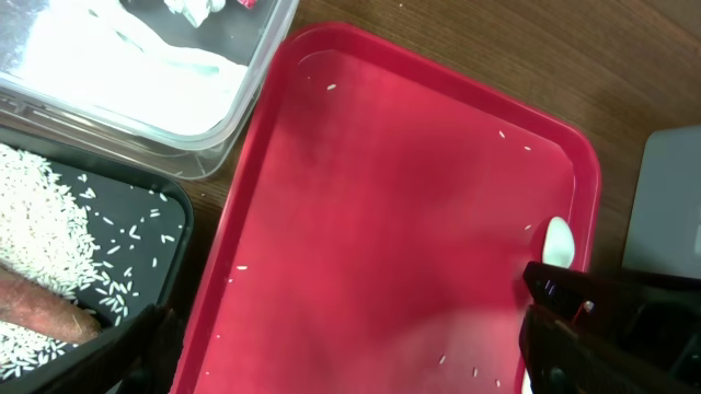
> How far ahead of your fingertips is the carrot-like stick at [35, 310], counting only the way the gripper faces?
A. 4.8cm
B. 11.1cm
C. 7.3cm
C
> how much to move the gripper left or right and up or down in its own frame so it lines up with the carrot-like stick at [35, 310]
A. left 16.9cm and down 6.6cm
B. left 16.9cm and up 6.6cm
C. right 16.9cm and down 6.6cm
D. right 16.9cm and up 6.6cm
A
